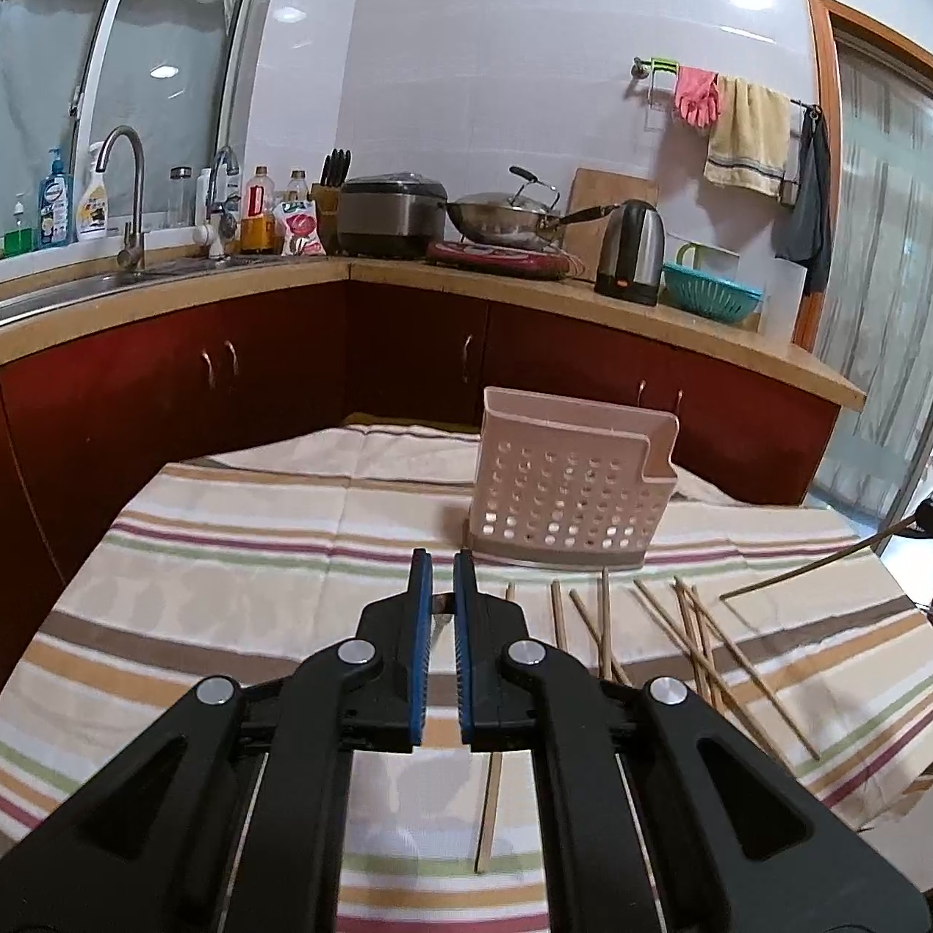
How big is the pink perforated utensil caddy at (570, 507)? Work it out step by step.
True span ~ 15.7 cm
Opposite edges: (562, 567), (585, 400)
Apparent span = sqrt((585 - 562)**2 + (567 - 400)**2) = 169 px
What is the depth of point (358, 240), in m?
1.070
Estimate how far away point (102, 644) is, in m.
0.255
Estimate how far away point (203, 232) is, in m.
1.041
